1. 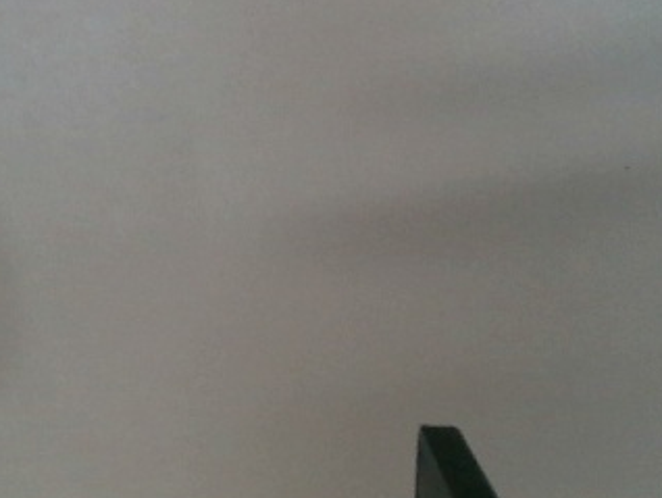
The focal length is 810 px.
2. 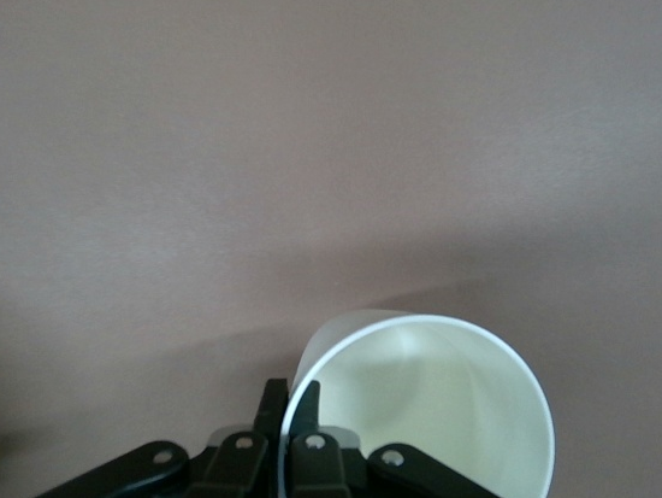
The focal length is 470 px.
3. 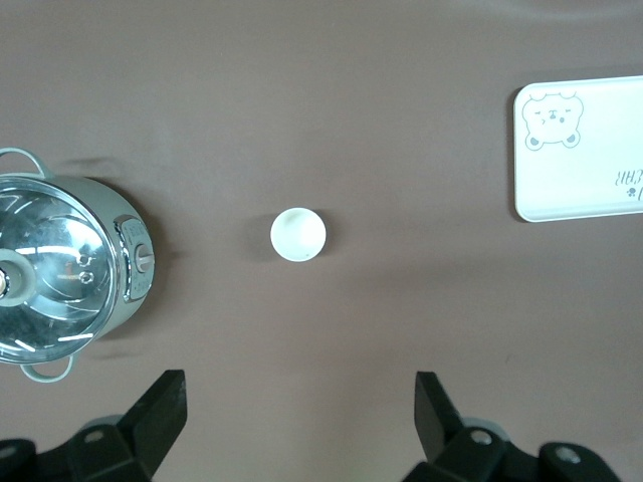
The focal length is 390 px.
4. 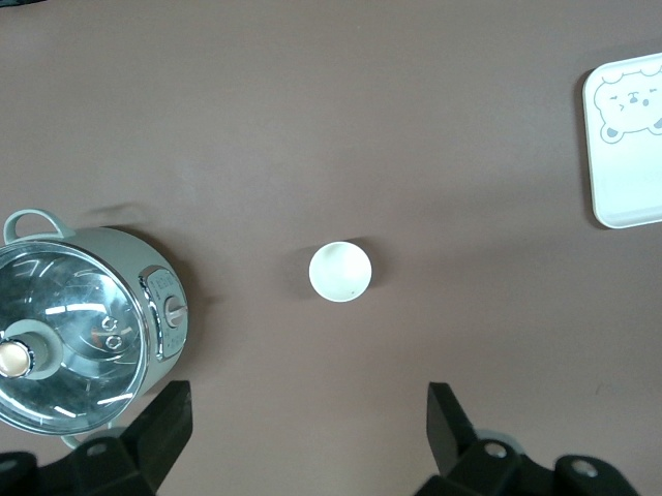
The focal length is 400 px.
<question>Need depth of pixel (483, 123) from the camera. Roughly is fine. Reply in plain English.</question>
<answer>That's 0.55 metres.</answer>
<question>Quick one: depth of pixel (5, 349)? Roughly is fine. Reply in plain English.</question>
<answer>Maybe 0.41 metres.</answer>
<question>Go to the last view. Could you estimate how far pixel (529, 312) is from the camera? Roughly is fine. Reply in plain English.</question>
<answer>Estimated at 0.58 metres.</answer>
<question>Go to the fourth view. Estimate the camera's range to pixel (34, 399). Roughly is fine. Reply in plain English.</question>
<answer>Its depth is about 0.50 metres.</answer>
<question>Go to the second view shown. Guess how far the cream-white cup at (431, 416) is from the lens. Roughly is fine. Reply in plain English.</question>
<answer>That's 0.19 metres.</answer>
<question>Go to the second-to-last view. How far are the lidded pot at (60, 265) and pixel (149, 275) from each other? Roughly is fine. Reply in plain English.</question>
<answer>0.12 metres</answer>
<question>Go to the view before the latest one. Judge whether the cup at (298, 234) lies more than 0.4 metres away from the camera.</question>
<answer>Yes.</answer>
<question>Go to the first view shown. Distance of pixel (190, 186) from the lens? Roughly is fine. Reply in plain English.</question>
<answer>It's roughly 0.53 metres from the lens.</answer>
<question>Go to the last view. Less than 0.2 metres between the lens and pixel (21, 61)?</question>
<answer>No.</answer>
